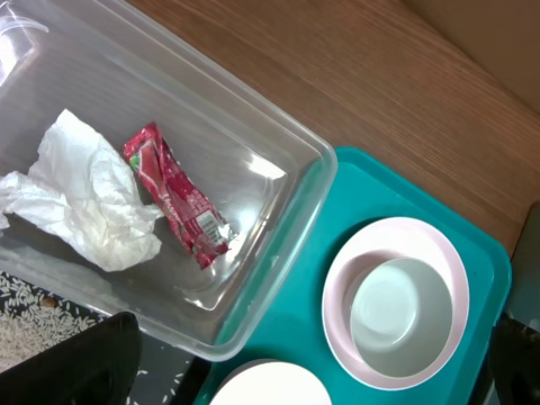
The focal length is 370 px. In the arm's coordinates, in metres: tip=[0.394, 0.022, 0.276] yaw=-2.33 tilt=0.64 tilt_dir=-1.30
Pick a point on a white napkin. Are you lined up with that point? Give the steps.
White napkin: at (74, 197)
Where the gripper would land if lowered straight down: (213, 260)
Gap right in the picture ~ -0.110 m
Gap up in the picture ~ 0.052 m
Picture right, in the arm's axes = (cos(yaw), sin(yaw)) = (cos(-2.33), sin(-2.33)) = (-0.688, -0.725)
Picture up, in the arm's axes = (-sin(yaw), cos(yaw)) = (0.725, -0.688)
Move = gap right * picture right + gap up * picture up = -0.110 * (-0.688, -0.725) + 0.052 * (0.725, -0.688) = (0.113, 0.044) m
Target = tip + move = (0.394, 0.022) + (0.113, 0.044) = (0.507, 0.066) m
Length of the move = sqrt(0.113**2 + 0.044**2) = 0.121 m
Lined up (within 0.02 m)? 0.121 >= 0.02, so no
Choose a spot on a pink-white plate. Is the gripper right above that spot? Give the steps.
Pink-white plate: at (397, 237)
Where the gripper would land if lowered straight down: (213, 260)
Gap right in the picture ~ 0.201 m
Gap up in the picture ~ 0.024 m
Picture right, in the arm's axes = (cos(yaw), sin(yaw)) = (cos(-2.33), sin(-2.33)) = (-0.688, -0.725)
Picture up, in the arm's axes = (-sin(yaw), cos(yaw)) = (0.725, -0.688)
Move = gap right * picture right + gap up * picture up = 0.201 * (-0.688, -0.725) + 0.024 * (0.725, -0.688) = (-0.121, -0.162) m
Target = tip + move = (0.394, 0.022) + (-0.121, -0.162) = (0.273, -0.140) m
Length of the move = sqrt((-0.121)**2 + (-0.162)**2) = 0.202 m
Lined up (within 0.02 m)? 0.202 >= 0.02, so no
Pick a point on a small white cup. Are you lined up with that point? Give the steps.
Small white cup: at (402, 311)
Where the gripper would land if lowered straight down: (213, 260)
Gap right in the picture ~ 0.212 m
Gap up in the picture ~ -0.061 m
Picture right, in the arm's axes = (cos(yaw), sin(yaw)) = (cos(-2.33), sin(-2.33)) = (-0.688, -0.725)
Picture up, in the arm's axes = (-sin(yaw), cos(yaw)) = (0.725, -0.688)
Move = gap right * picture right + gap up * picture up = 0.212 * (-0.688, -0.725) + (-0.061) * (0.725, -0.688) = (-0.190, -0.112) m
Target = tip + move = (0.394, 0.022) + (-0.190, -0.112) = (0.204, -0.090) m
Length of the move = sqrt((-0.190)**2 + (-0.112)**2) = 0.221 m
Lined up (within 0.02 m)? 0.221 >= 0.02, so no
